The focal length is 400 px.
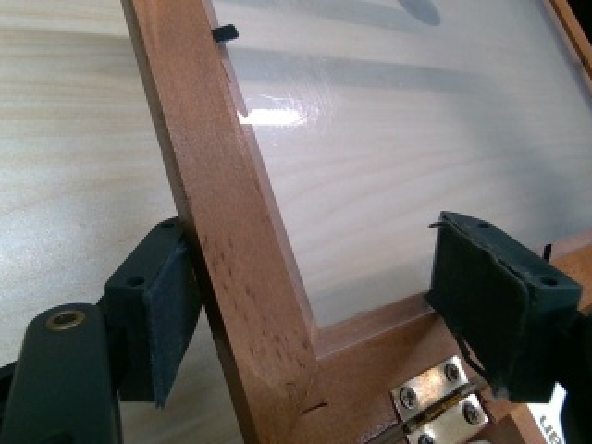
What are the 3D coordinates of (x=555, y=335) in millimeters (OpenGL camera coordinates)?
(43, -19, -67)

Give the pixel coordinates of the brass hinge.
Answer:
(437, 407)

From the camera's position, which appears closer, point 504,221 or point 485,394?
point 485,394

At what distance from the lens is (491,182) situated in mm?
245

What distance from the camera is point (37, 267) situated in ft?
0.365

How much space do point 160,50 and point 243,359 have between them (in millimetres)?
61

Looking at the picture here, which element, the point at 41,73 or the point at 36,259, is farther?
the point at 41,73

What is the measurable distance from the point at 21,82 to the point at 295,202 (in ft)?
0.352

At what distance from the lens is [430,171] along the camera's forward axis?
0.221 m

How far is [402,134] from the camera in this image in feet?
0.742

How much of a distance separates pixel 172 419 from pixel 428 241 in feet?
0.443

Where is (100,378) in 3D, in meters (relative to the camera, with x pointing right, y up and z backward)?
(-0.025, -0.020, -0.051)

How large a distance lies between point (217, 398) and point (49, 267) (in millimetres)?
62

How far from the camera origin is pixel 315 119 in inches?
7.78

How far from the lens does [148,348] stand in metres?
0.066

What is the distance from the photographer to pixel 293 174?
0.567 ft

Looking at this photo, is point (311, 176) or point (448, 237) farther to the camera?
point (311, 176)

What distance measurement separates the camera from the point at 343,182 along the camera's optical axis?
7.28 inches
